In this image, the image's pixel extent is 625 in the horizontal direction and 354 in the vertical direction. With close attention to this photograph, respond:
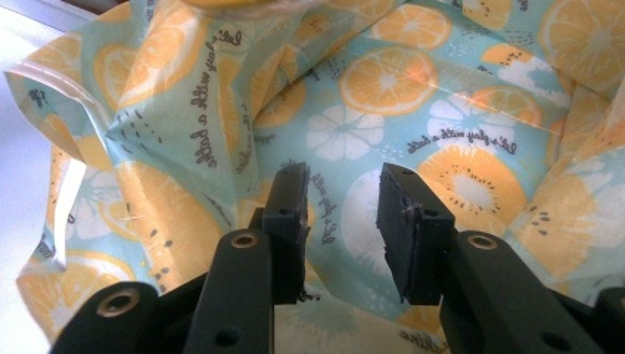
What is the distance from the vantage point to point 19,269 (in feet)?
0.543

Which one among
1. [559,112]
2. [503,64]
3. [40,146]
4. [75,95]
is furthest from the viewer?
[40,146]

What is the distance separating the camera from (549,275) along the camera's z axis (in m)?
0.079

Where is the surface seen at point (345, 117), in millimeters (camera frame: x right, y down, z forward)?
(19, -32, 176)

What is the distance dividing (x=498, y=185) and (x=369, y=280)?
0.238 feet

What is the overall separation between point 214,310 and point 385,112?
144 millimetres

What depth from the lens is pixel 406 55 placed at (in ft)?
0.632

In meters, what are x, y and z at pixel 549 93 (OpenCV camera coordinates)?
(0.121, -0.042, 0.163)

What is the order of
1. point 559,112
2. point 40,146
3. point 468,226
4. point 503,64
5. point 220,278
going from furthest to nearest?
point 40,146 → point 503,64 → point 559,112 → point 468,226 → point 220,278

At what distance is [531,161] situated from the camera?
0.146 meters

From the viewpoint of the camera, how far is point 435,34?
19.8cm

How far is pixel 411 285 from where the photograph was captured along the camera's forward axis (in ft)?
0.257

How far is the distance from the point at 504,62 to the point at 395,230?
144 mm

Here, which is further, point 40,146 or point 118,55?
point 40,146

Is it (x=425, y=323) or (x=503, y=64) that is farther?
(x=503, y=64)

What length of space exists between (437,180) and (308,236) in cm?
6.5

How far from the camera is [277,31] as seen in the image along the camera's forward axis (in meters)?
0.158

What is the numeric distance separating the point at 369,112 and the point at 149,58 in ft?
0.353

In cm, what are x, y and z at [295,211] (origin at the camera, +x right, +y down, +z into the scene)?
(-0.4, 0.8, 7.7)

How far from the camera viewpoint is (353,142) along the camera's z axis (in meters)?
0.166

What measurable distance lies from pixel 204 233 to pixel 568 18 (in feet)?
0.650

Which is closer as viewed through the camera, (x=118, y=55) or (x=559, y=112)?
(x=118, y=55)

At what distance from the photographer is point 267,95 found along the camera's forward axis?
0.607ft
